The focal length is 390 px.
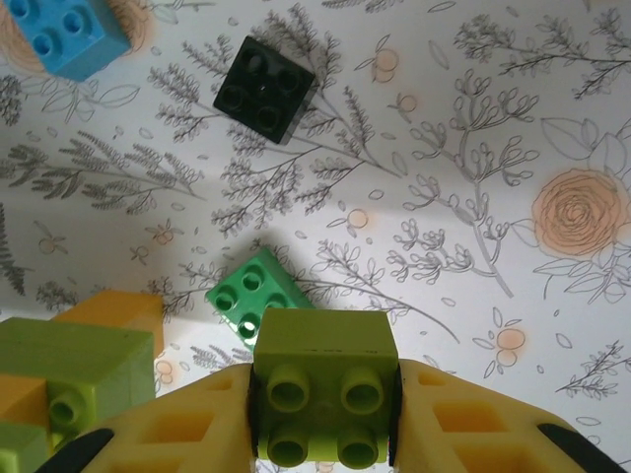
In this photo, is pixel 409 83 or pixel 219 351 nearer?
pixel 409 83

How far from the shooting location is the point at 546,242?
0.17m

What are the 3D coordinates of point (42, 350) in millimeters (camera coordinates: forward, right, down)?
(133, -96, 40)

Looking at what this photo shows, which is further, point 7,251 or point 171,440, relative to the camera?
point 7,251

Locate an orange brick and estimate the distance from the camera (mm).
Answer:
(113,310), 177 mm

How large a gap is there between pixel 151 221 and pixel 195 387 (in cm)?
13.1

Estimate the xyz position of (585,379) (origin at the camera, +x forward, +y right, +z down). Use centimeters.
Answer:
(18.4, 12.9, 7.0)

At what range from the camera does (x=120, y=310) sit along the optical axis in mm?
178

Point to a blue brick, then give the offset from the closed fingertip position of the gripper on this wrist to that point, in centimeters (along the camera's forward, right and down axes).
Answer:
[69,34], offset (5.8, -10.0, -11.6)

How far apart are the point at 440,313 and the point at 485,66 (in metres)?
0.11

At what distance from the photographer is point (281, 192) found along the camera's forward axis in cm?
18.0

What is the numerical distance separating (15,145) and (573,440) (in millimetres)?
241

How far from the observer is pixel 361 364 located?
0.08 metres

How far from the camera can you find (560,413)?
7.44 inches

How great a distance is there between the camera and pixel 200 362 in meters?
0.20

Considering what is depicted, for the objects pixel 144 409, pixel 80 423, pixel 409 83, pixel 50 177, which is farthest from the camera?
pixel 50 177

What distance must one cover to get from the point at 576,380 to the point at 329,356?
16.7 centimetres

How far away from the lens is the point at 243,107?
0.15 m

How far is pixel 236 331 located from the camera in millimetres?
174
